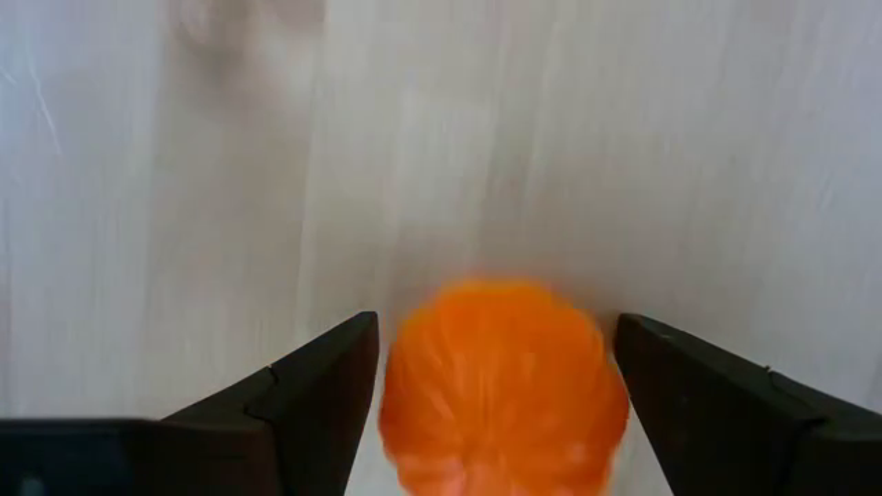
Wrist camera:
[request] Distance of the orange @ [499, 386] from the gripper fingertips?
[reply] 2.5 centimetres.
